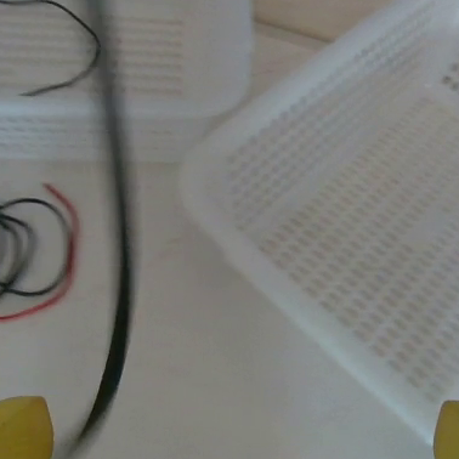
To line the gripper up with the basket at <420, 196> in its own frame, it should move 150 millimetres to the right and 68 millimetres down.
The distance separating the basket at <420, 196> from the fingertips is 357 millimetres.
